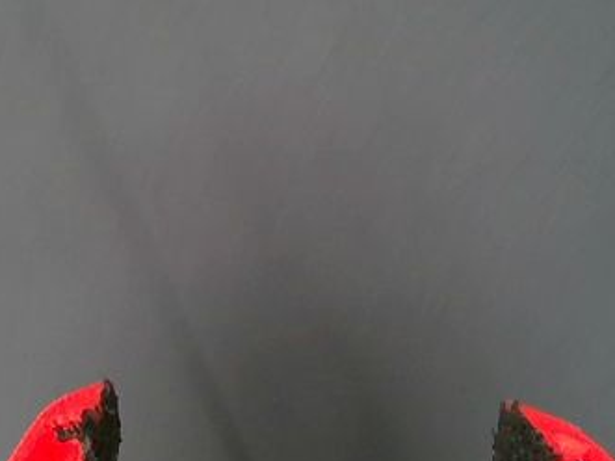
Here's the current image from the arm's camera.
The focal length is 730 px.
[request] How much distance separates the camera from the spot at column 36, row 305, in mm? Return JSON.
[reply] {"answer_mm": 199}
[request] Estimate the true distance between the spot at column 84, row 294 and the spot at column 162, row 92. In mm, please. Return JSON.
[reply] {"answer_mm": 61}
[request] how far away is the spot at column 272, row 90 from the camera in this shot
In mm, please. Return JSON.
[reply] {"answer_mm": 203}
